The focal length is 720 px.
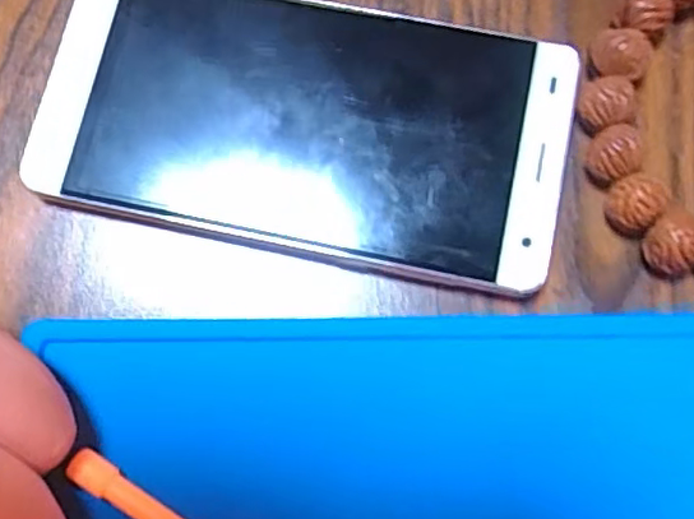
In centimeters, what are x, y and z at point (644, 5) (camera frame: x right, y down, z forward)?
(8.0, -6.9, 19.4)

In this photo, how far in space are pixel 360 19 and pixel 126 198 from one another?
0.081m

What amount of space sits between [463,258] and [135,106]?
0.098 meters

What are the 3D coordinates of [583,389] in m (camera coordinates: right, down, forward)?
(0.062, 0.034, 0.190)

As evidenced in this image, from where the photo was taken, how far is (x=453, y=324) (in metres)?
0.190

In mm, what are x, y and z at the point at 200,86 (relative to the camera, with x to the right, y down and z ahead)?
(-40, -48, 197)

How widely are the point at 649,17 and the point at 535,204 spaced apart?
61mm

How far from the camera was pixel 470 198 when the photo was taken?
0.617ft

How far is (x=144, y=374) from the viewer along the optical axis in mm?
190

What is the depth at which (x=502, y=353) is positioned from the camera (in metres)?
0.190

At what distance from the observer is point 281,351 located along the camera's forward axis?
190 millimetres

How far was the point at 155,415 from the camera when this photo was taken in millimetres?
190

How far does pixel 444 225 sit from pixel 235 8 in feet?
0.284

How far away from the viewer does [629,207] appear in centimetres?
18.5

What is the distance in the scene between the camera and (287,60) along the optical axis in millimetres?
198

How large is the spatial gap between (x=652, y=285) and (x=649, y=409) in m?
0.033

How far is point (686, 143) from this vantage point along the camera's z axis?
20.2cm

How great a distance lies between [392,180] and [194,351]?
0.069m
